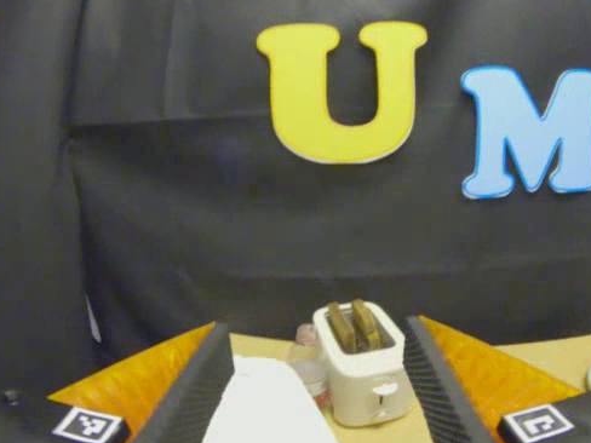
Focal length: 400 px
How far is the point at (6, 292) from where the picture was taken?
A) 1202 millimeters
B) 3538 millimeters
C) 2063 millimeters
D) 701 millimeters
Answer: D
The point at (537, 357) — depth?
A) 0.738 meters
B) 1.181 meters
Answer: A
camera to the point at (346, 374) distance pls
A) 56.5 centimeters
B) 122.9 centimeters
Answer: A
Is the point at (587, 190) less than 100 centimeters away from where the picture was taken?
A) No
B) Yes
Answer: B
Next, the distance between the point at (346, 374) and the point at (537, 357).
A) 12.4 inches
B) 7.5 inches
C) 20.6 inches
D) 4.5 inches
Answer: C
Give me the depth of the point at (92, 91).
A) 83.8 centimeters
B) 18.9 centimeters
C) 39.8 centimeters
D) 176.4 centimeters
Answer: A
